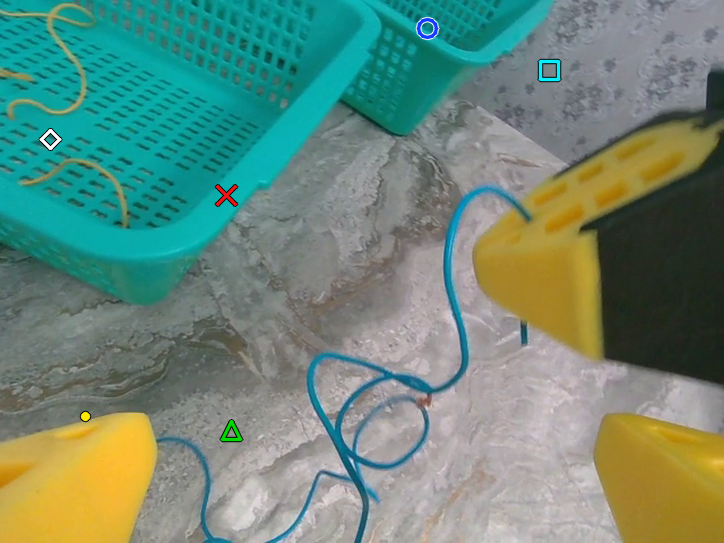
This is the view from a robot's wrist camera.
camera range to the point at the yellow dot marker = 8.1 inches.
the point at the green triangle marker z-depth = 8.7 inches.
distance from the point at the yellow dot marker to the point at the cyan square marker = 21.6 inches.
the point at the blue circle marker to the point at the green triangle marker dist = 19.5 inches.
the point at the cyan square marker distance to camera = 20.1 inches.
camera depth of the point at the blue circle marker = 20.6 inches.
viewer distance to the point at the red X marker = 6.7 inches.
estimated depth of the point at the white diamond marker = 11.2 inches.
